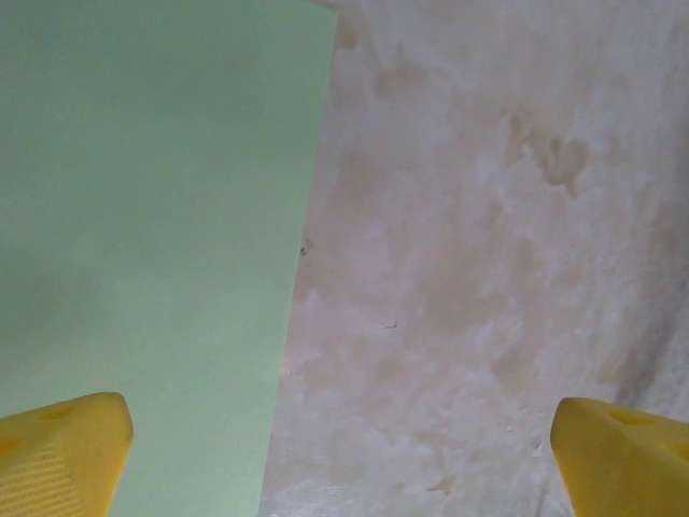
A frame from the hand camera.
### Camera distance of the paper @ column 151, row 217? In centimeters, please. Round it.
about 11cm

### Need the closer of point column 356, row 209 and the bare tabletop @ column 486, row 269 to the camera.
point column 356, row 209

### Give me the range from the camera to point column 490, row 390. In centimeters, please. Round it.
about 24cm

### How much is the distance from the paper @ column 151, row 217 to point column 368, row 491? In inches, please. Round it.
about 7in

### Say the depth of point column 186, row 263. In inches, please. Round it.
about 5in

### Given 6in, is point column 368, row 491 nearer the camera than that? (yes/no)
no

